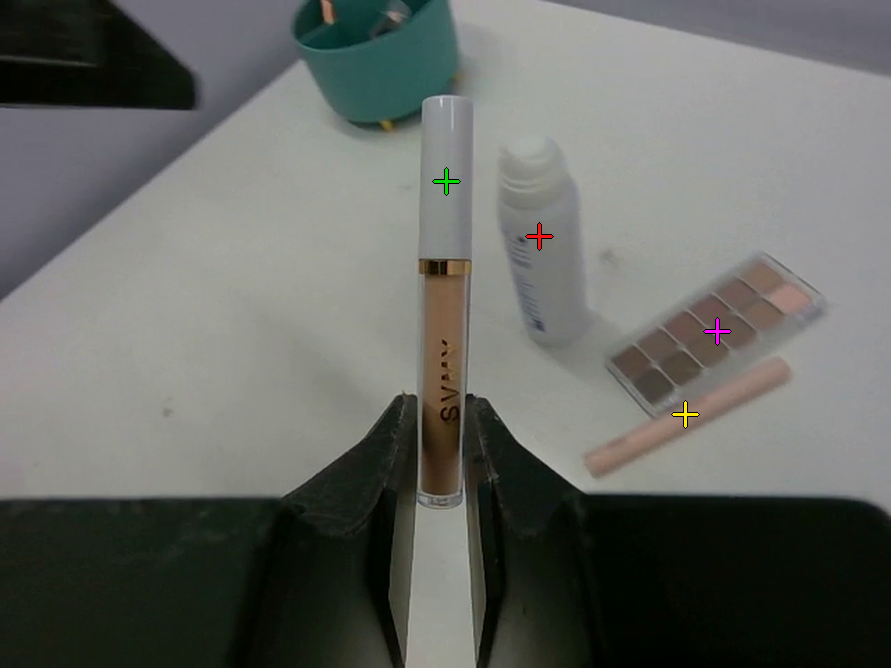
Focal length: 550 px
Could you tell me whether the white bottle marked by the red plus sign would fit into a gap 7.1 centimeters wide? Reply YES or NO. YES.
